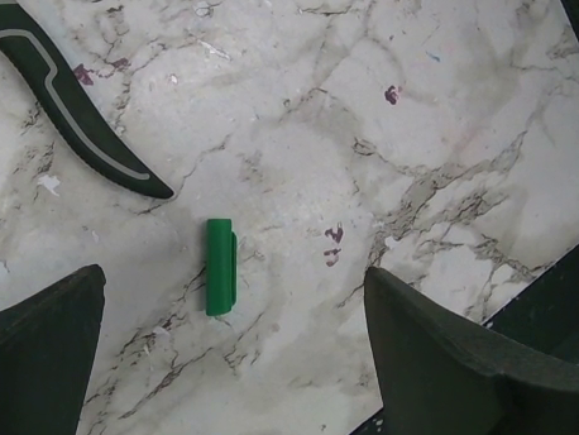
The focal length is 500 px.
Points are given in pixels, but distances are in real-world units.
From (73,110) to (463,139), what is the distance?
20.5 centimetres

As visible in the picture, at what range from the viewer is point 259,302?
0.231 metres

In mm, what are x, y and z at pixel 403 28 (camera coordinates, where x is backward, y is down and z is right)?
(-265, -100, 60)

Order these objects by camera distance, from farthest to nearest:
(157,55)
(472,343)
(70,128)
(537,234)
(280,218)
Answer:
(537,234) > (280,218) > (157,55) > (70,128) > (472,343)

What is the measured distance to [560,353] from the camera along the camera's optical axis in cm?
31.6

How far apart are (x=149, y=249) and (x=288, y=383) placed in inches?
3.66

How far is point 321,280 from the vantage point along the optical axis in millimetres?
245

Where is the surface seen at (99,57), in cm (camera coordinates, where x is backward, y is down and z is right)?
(-19.9, -6.6, -7.9)

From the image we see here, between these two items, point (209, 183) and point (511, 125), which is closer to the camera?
point (209, 183)

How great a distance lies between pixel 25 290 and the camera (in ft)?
0.617

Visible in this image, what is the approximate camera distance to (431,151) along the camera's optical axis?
27.3cm

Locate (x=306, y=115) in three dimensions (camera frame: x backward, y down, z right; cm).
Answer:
(-24.1, -4.9, 0.8)

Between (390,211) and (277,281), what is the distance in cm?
7.2

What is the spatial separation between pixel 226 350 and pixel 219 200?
0.224 feet

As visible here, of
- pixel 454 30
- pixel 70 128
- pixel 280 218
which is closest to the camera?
pixel 70 128

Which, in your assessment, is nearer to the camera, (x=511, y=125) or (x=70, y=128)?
(x=70, y=128)

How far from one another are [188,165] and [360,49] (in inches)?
4.26

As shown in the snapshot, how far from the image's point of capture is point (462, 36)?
0.282m

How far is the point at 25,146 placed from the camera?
188 mm

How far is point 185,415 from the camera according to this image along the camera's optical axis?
216 millimetres

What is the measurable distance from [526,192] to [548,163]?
2.6cm

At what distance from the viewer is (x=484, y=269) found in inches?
11.41

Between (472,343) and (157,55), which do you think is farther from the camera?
(157,55)
